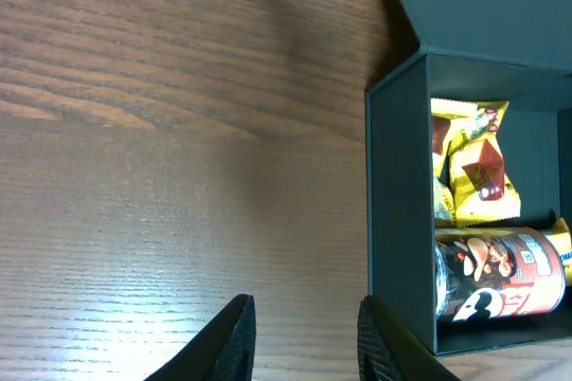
fingertip-to-box near (540, 53) lateral offset - Right: 161 mm
fingertip-to-yellow packet near (557, 234) lateral offset - Right: 214 mm
fingertip-to-snack can near (500, 275) lateral offset - Right: 125 mm
distance from camera to the box near (540, 53) - 232 mm
the snack can near (500, 275) ahead of fingertips along the approach axis - 102 mm
wrist-cam vertical offset from the gripper's centerline to the box near (540, 53) - Up: 54 mm
